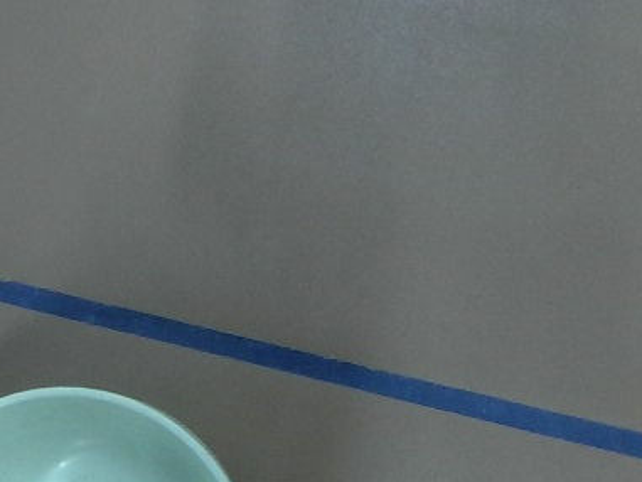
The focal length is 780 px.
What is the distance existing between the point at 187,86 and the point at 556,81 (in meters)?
0.154

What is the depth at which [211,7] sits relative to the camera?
327 millimetres

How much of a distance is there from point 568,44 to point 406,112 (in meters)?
0.072

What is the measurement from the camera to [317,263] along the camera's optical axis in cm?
32.2

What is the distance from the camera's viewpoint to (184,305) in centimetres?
32.2

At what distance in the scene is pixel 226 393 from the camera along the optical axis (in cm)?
32.1

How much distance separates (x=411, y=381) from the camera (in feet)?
1.048

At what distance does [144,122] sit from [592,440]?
224 mm

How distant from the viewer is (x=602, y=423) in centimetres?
31.7

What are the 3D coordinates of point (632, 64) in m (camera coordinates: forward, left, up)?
(0.322, -0.128, 0.073)

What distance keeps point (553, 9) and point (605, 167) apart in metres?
0.069

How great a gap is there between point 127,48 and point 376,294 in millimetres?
148

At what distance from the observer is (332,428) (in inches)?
12.59

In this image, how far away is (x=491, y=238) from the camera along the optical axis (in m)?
0.321

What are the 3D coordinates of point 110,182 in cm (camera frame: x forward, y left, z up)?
(32.5, 8.9, 2.5)

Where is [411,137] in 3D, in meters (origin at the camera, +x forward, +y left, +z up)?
(0.323, -0.038, 0.043)

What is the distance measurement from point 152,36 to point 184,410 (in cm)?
15.8

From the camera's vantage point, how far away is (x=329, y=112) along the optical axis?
324 millimetres
